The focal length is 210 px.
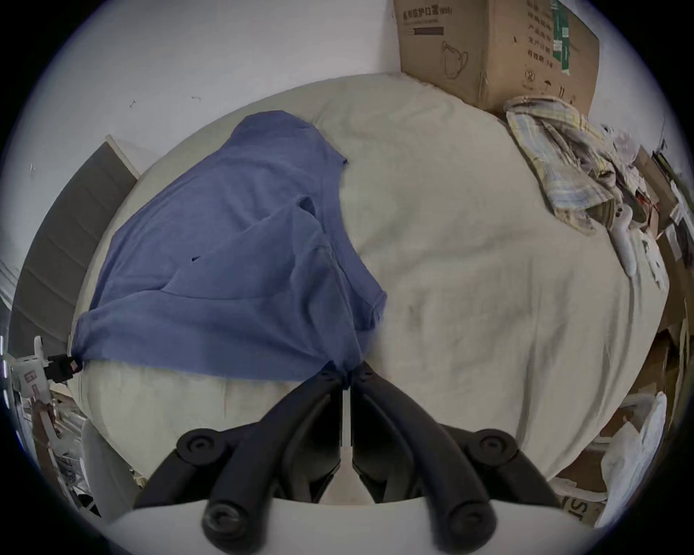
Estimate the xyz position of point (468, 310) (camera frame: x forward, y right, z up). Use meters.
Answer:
(0.134, 0.090, -0.024)

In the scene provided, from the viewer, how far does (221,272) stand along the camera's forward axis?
186 millimetres

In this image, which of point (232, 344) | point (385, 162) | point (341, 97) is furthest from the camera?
point (341, 97)

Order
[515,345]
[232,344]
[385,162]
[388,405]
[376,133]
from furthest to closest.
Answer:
[376,133]
[385,162]
[232,344]
[515,345]
[388,405]

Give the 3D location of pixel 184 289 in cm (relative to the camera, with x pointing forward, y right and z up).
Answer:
(18.9, -18.7, -1.3)

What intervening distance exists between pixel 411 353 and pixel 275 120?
1.480ft

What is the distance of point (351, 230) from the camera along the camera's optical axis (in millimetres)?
183

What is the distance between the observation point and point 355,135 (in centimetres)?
26.8

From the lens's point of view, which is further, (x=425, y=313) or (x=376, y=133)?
(x=376, y=133)

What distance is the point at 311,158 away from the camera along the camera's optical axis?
24.7 cm

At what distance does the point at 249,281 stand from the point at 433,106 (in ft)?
1.57

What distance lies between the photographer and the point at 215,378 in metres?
0.15

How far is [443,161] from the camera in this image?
0.21 m

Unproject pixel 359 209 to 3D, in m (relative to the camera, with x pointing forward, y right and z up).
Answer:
(0.193, 0.012, 0.067)

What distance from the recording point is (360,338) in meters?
0.14

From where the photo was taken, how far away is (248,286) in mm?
177

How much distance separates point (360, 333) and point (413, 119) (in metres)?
0.37

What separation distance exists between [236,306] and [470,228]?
9.00 inches

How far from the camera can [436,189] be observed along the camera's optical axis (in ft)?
0.63

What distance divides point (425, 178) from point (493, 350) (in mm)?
186

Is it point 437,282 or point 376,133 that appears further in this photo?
point 376,133

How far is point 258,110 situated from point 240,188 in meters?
0.51

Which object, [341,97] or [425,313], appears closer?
[425,313]
